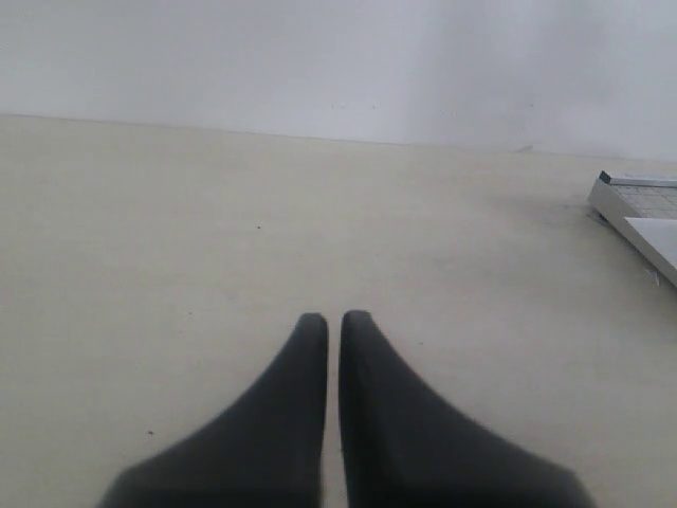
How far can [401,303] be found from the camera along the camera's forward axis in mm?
417

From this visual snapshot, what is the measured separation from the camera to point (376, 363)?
9.0 cm

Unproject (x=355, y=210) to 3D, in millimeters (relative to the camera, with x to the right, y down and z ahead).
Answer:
(20, -21, 535)

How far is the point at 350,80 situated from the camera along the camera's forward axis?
2.090ft

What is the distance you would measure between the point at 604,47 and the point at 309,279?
48.8 cm

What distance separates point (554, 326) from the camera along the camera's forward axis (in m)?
0.414

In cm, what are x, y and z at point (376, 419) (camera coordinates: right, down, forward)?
(0.5, 2.6, 7.2)

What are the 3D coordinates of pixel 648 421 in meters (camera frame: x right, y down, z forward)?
(0.204, 0.125, 0.344)

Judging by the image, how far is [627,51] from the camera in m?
0.649

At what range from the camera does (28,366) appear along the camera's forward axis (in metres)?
0.325

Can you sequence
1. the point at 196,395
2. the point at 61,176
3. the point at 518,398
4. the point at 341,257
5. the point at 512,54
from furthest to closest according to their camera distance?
the point at 512,54 > the point at 61,176 > the point at 341,257 > the point at 518,398 > the point at 196,395

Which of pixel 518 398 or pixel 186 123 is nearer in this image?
pixel 518 398

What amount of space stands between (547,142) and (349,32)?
0.314m

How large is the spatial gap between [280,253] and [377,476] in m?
0.398

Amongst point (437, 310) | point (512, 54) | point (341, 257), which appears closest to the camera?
point (437, 310)

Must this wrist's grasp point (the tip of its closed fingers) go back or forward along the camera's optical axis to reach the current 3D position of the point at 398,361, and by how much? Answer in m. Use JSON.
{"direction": "back", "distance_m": 0.030}

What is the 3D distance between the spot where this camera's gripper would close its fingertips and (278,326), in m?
0.266

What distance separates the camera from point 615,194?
549mm

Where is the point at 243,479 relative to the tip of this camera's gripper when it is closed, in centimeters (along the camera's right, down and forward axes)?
(-1.1, -0.7, -6.6)

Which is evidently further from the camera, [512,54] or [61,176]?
[512,54]

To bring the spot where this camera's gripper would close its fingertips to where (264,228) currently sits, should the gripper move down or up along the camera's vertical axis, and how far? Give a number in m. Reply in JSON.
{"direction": "up", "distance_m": 0.034}

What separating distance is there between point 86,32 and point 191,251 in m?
0.311

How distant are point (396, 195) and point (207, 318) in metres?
0.271

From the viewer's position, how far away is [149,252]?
436 millimetres

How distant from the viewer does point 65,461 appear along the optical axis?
0.277 m

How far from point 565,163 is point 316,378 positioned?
2.298 feet

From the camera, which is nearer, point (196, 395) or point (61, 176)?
point (196, 395)
